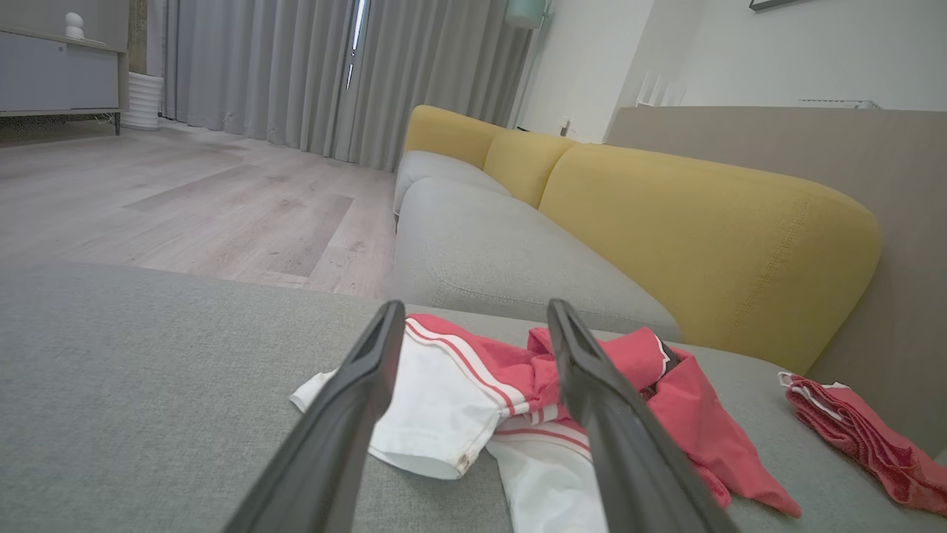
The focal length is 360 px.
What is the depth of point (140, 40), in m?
2.200
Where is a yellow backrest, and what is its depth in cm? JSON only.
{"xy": [748, 245], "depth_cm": 69.5}
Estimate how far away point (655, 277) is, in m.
0.894
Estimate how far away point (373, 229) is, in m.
1.780
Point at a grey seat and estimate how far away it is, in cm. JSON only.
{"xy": [488, 260], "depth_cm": 68.9}
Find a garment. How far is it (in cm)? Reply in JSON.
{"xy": [833, 409], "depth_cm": 36.3}
